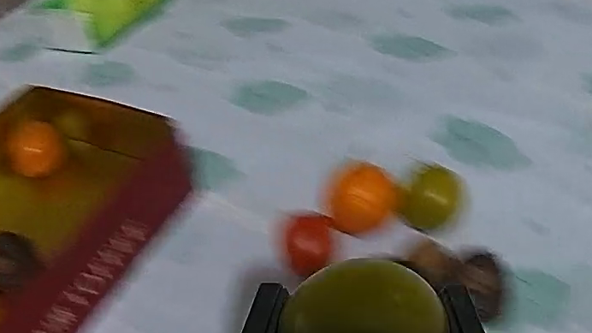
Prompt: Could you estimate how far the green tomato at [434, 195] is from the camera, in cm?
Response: Close to 27.2 cm.

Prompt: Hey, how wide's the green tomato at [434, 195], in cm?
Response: Best guess: 3.0 cm.

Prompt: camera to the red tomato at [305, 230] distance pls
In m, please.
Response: The depth is 0.262 m.

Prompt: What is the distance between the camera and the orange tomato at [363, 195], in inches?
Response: Roughly 10.8 in.

